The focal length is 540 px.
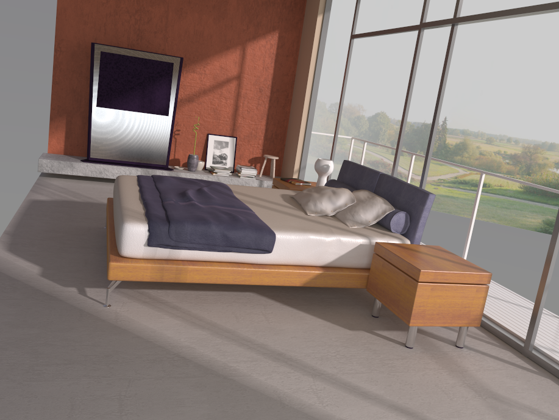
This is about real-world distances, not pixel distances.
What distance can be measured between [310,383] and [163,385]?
80 centimetres

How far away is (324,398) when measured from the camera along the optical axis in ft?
9.33

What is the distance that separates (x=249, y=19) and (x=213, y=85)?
1.11 metres

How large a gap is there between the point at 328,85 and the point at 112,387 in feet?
77.2

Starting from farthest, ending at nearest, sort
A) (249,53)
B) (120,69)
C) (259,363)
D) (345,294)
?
(249,53) > (120,69) > (345,294) > (259,363)

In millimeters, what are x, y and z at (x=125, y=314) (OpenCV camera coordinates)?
(-991, 674, 3488)

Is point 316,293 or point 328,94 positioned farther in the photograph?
point 328,94

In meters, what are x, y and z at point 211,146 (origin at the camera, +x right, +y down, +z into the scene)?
(-1.04, -0.97, 8.26)

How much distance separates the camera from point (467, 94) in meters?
22.9

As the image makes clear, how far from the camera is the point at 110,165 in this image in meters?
7.42

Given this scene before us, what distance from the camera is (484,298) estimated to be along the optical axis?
366 centimetres

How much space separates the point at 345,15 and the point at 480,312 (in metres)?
22.7

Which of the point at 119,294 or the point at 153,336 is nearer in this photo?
the point at 153,336

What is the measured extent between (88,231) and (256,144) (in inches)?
151

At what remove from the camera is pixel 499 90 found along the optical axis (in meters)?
22.4

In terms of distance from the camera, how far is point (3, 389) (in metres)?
2.51

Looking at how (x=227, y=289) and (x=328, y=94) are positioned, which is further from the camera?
(x=328, y=94)

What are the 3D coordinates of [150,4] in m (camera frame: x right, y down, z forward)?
(-1.81, -2.88, 7.58)

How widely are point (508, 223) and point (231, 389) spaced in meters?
22.5

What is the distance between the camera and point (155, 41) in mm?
7706

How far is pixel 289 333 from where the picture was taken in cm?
358

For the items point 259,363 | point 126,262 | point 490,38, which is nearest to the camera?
point 259,363

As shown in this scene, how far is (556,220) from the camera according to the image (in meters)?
3.60
